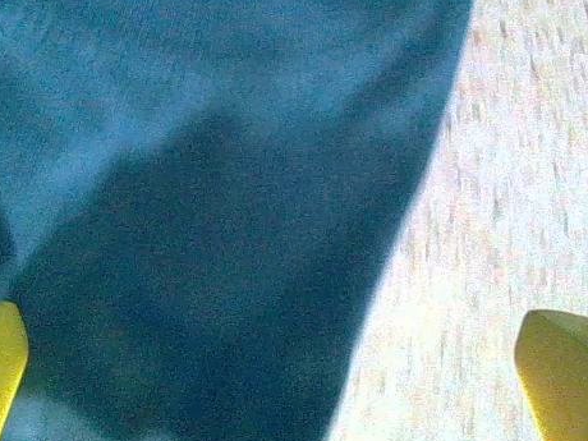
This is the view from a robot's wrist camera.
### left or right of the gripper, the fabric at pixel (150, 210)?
Left.

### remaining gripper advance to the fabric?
Around 0.044 m.

